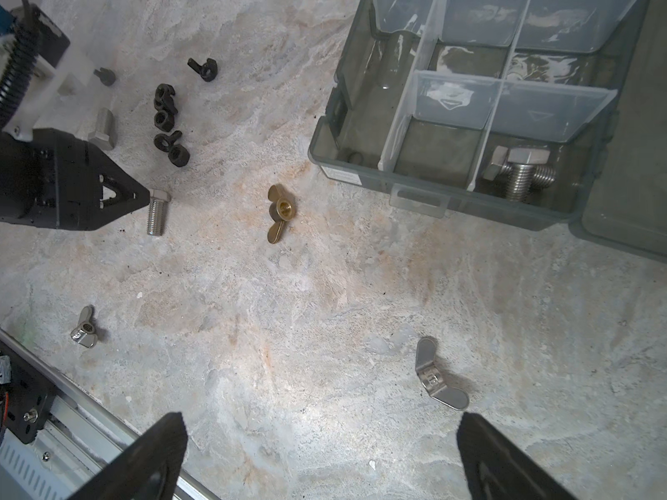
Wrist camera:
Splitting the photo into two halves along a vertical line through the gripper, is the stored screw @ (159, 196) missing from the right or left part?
Right

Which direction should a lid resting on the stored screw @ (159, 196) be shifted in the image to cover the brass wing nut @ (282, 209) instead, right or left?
Right

